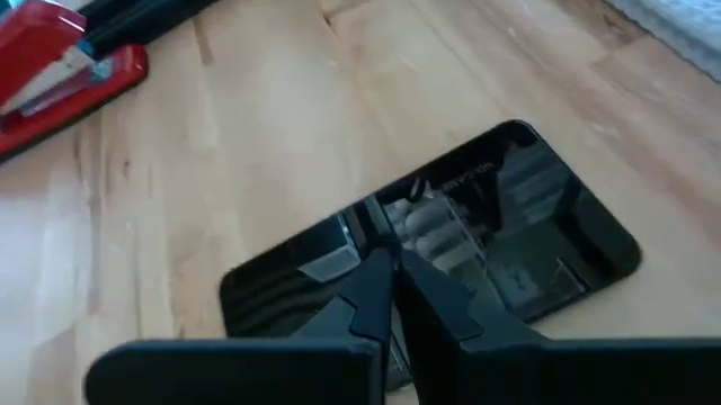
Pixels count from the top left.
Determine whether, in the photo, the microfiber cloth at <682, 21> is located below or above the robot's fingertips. In the photo, the microfiber cloth at <682, 21> is above the robot's fingertips.
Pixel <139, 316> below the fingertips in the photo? Yes.
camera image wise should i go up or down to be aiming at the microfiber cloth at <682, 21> Shift up, then it points at the microfiber cloth at <682, 21>.
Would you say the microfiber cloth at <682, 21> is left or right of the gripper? Right, I think.
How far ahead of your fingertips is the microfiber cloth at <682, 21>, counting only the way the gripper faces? 7.8 centimetres along the approach axis.
